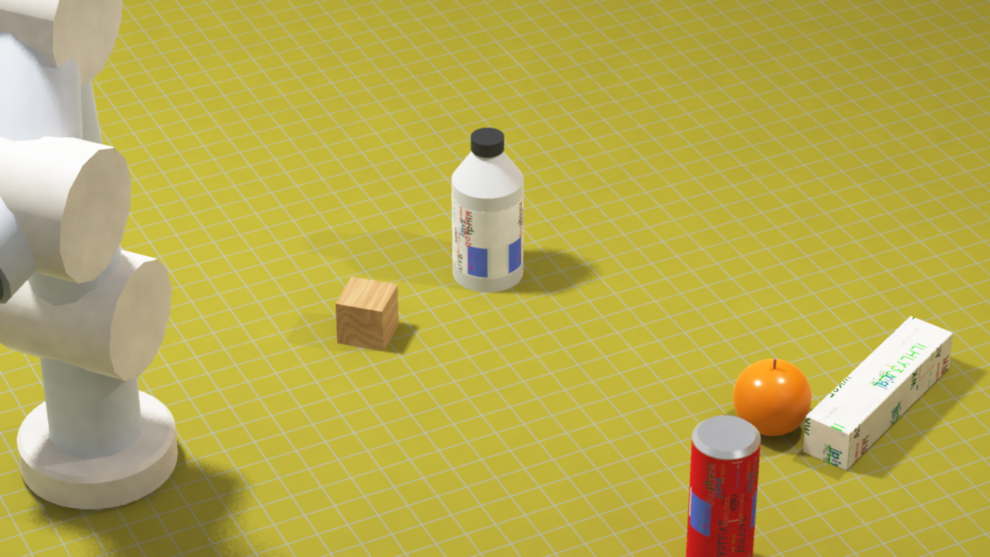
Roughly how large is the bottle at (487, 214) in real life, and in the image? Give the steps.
True size: about 15.5 cm
Edge pixels: (487, 128), (487, 292)
Size in pixels = 292 - 128 = 164 px
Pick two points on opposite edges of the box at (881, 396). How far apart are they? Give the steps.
True size: about 5.4 cm
Edge pixels: (855, 370), (900, 415)
Size in pixels = sqrt((900 - 855)^2 + (415 - 370)^2) = 64 px
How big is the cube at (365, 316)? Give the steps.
True size: about 6.0 cm
Edge pixels: (361, 346), (372, 280)
Size in pixels = sqrt((372 - 361)^2 + (346 - 280)^2) = 67 px
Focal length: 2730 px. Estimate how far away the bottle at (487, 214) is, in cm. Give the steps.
Depth = focal length * true size / size in pixels = 2730 * 15.5 / 164 = 258.0 cm
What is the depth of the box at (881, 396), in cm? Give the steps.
Depth = focal length * true size / size in pixels = 2730 * 5.4 / 64 = 230.3 cm
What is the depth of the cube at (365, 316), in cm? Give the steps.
Depth = focal length * true size / size in pixels = 2730 * 6.0 / 67 = 244.5 cm
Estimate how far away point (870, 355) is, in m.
2.34
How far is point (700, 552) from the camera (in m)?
2.14
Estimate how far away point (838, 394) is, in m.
2.29
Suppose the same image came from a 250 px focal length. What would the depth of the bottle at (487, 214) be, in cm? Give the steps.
Depth = focal length * true size / size in pixels = 250 * 15.5 / 164 = 23.6 cm
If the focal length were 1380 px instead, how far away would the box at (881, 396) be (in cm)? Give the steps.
Depth = focal length * true size / size in pixels = 1380 * 5.4 / 64 = 116.4 cm
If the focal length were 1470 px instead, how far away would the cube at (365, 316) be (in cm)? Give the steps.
Depth = focal length * true size / size in pixels = 1470 * 6.0 / 67 = 131.6 cm
